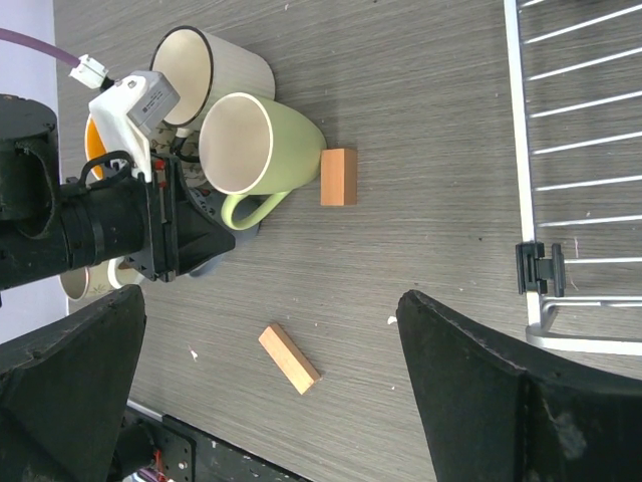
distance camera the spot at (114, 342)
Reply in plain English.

Measured from the camera, the spot at (114, 342) is 11.6 cm away.

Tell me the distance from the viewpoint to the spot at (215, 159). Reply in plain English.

Looking through the camera, the spot at (215, 159) is about 37.4 cm away.

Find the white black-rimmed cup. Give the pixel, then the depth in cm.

(206, 65), 38.1 cm

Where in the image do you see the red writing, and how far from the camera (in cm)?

I don't see any red writing in this image.

